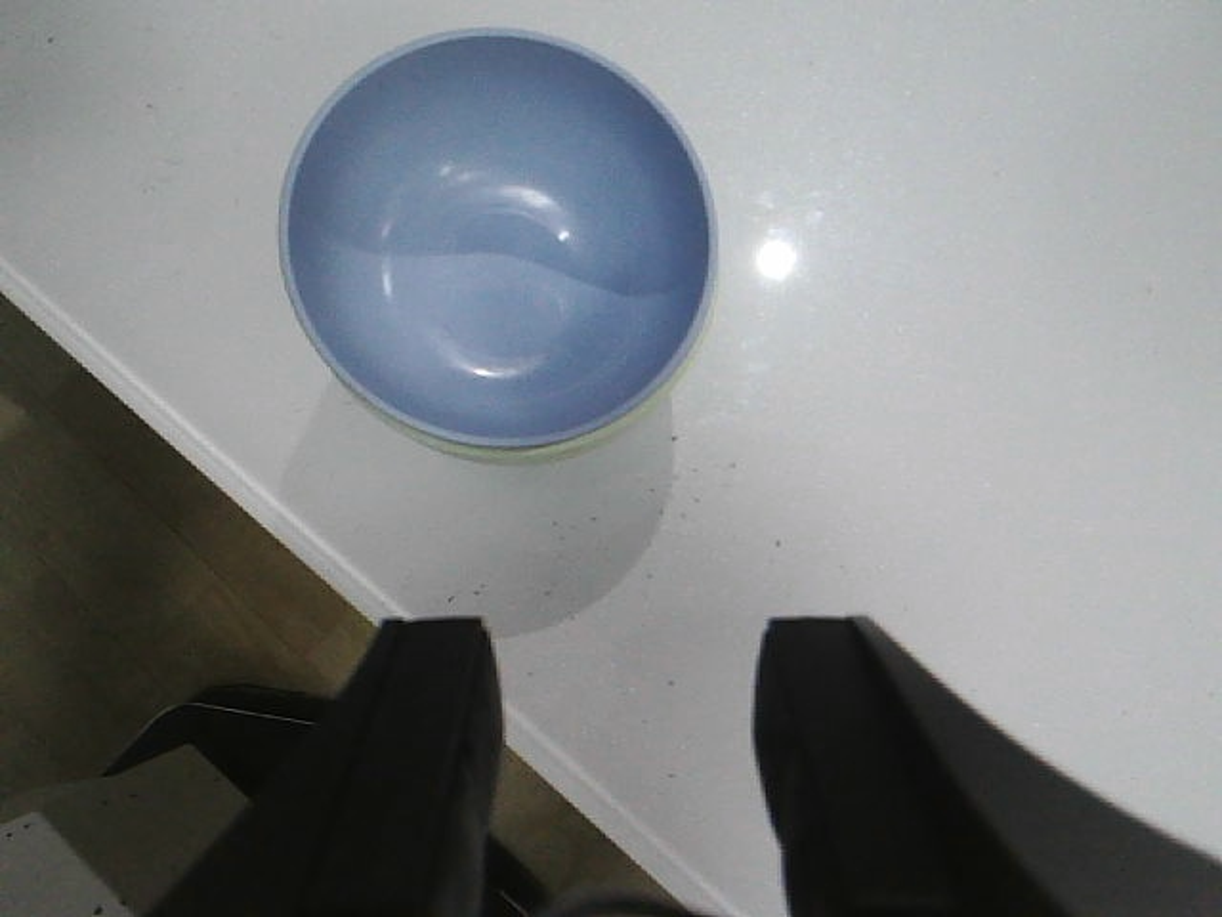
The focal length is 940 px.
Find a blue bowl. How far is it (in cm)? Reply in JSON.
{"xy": [499, 228], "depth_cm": 35.1}
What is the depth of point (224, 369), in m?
0.36
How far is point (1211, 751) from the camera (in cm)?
30.9
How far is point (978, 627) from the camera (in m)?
0.32
